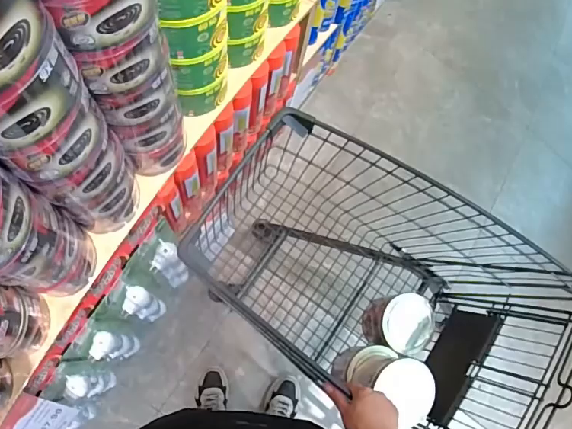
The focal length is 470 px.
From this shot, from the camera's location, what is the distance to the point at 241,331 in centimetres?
146.1

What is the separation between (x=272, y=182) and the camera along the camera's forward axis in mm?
1094

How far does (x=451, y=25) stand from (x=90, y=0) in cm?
185.8

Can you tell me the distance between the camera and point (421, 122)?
1.82 m

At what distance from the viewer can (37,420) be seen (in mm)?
756

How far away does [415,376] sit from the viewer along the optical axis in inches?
35.25

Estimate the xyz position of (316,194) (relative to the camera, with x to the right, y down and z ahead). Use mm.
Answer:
(74, -48, 1117)

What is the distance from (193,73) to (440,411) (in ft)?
2.56

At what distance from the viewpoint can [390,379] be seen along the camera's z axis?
924mm

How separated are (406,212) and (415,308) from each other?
22.3cm

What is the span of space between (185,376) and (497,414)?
955 millimetres

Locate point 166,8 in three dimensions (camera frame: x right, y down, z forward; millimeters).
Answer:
(-150, -290, 584)

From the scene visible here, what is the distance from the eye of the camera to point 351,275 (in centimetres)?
111.7

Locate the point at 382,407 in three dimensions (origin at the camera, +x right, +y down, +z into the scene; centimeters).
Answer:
(15.3, 28.0, 64.8)

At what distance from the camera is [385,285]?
3.686ft

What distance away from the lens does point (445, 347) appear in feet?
3.18

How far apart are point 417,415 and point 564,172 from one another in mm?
1415
